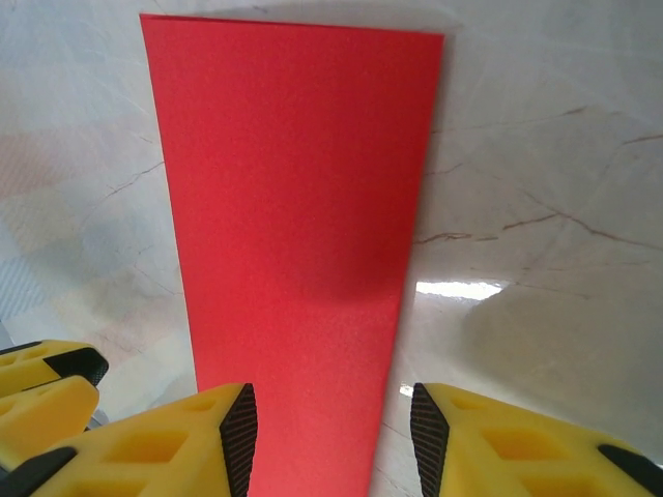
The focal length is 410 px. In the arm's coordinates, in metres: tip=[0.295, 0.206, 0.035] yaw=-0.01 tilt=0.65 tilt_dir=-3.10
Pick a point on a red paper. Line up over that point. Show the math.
Red paper: pixel (293, 124)
Going straight down, the gripper lands at: (388, 343)
Error right in the picture ~ -0.029 m
Error up in the picture ~ 0.056 m
Picture right, in the arm's axes = (cos(yaw), sin(yaw)) = (cos(-0.01), sin(-0.01)) = (1.000, -0.010)
Picture up, in the arm's axes = (-sin(yaw), cos(yaw)) = (0.010, 1.000)
Move = error right * picture right + error up * picture up = -0.029 * (1.000, -0.010) + 0.056 * (0.010, 1.000) = (-0.028, 0.056) m
Target = tip + move = (0.295, 0.206) + (-0.028, 0.056) = (0.267, 0.262) m
Length of the move = sqrt((-0.028)**2 + 0.056**2) = 0.063 m
Lined up before moving (within 0.02 m)? 0.063 >= 0.02, so no
